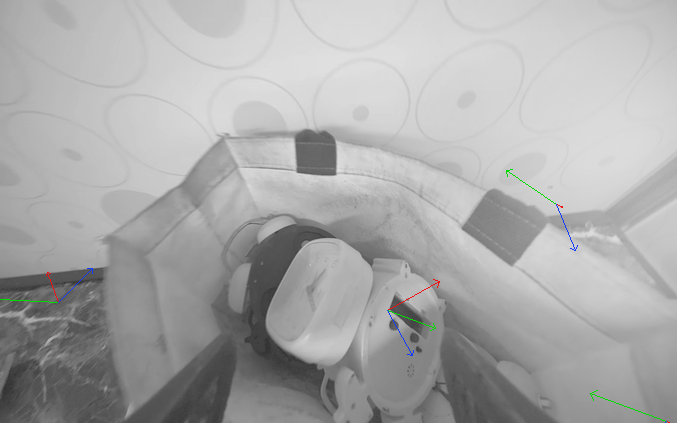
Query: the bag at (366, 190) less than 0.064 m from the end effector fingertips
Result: no
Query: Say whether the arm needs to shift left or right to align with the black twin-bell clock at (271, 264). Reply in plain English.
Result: I'd say left.
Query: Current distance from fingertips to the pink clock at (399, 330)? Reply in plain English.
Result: The pink clock at (399, 330) is 0.132 m away.
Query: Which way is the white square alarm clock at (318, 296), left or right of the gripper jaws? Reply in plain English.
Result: Confirmed: left.
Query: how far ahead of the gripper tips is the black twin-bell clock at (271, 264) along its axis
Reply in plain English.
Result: Looks like 0.136 m.
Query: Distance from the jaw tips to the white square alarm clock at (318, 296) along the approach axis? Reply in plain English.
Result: About 0.073 m, forward only.
